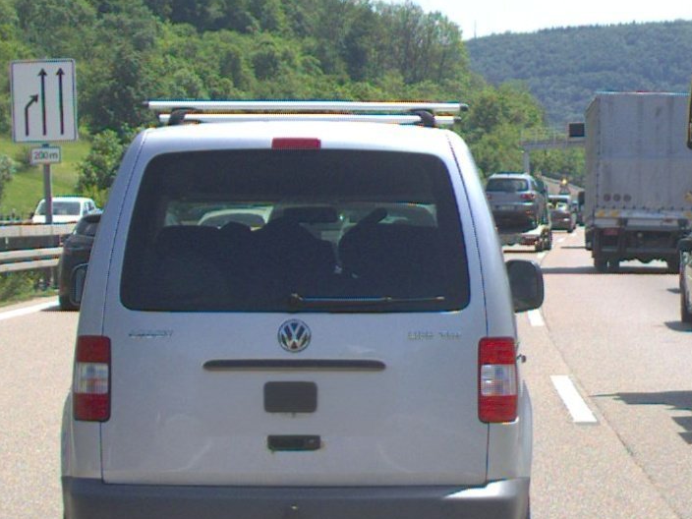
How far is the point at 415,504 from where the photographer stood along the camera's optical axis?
38.3ft

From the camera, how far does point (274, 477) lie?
1165 centimetres

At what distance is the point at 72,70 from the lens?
214 feet

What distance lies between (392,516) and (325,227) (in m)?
1.02

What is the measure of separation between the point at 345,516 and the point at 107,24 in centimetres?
5421

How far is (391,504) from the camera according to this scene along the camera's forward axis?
11.7 metres

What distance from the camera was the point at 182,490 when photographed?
1167cm

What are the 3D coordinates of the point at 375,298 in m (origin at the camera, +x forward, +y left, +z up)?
(11.88, -0.10, -0.14)

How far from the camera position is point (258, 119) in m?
13.4

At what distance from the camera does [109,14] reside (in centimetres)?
6529

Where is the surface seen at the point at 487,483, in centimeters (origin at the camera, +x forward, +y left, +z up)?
(1167, -49, -77)

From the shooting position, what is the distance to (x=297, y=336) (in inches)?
458

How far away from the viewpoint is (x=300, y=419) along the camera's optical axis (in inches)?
459

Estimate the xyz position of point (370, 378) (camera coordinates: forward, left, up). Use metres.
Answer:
(11.61, -0.08, -0.41)
